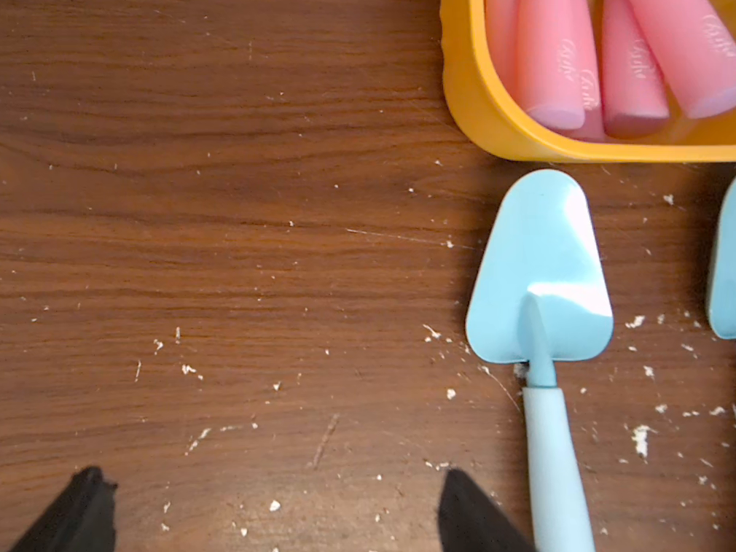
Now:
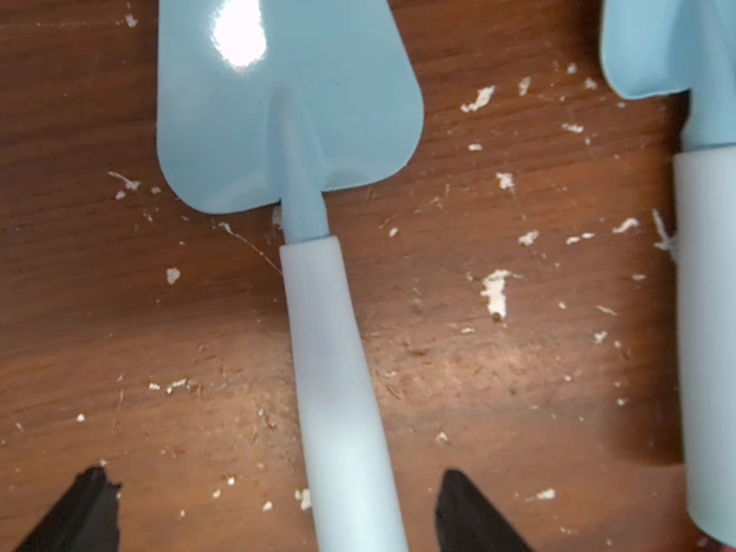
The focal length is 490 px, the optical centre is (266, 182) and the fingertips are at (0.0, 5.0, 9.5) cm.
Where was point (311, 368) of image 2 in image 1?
[546, 465]
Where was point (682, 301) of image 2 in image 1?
out of view
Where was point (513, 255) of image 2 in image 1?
[652, 417]
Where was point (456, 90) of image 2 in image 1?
[623, 314]
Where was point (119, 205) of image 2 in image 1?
[426, 345]
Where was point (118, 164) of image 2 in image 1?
[429, 321]
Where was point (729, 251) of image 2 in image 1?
out of view
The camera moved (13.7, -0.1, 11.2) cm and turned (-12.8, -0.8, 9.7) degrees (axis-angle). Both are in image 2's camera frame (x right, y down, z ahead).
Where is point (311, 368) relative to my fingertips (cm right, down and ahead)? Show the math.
Same point in image 1: (546, 465)
Lens distortion: small
With the camera's turn undone = (546, 465) rotated by (12.8, 0.8, -9.7) degrees = (563, 290)
Shift in x = 563 - 311 = 252 px
Pixels from centre = 563 - 266 = 297 px
Depth = (focal length * move right - pixels from centre * move ahead) / shift = (490 * 13.7 - 297 * 11.2) / 252 = (6713 - 3326.4) / 252 = 3386.6 / 252 = 13.4 cm
Right of the camera ~ 1.2 cm
Down from the camera ~ 4.7 cm
Offset = (right, down, depth) - fingertips = (1.2, 4.7, 13.4) - (0.0, 5.0, 9.5) = (1.2, -0.3, 3.9) cm
Between the fingers? no
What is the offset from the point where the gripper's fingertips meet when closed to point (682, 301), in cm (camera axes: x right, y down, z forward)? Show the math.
Same point in image 1: out of view, so can't triangulate
Depth by eye ~ 14.4 cm
Right of the camera ~ 12.3 cm
Down from the camera ~ 3.2 cm
Offset = (right, down, depth) - fingertips = (12.3, 3.2, 14.4) - (0.0, 5.0, 9.5) = (12.3, -1.8, 4.9) cm
Between the fingers? no
